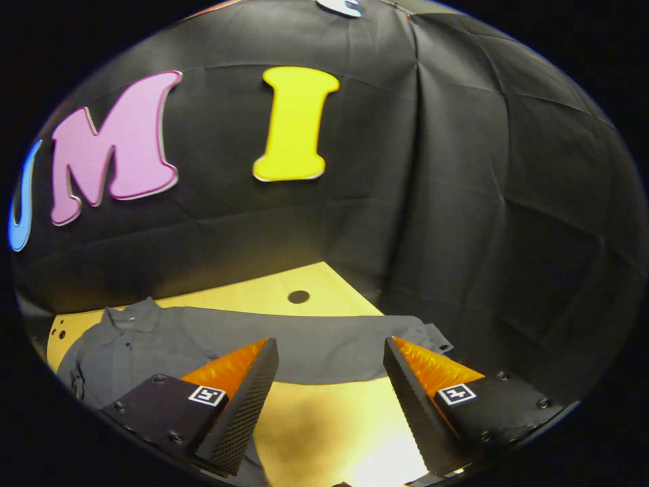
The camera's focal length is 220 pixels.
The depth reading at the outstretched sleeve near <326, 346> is 0.363 m.
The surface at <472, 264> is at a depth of 0.545 m.
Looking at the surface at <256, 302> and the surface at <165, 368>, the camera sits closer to the surface at <165, 368>.
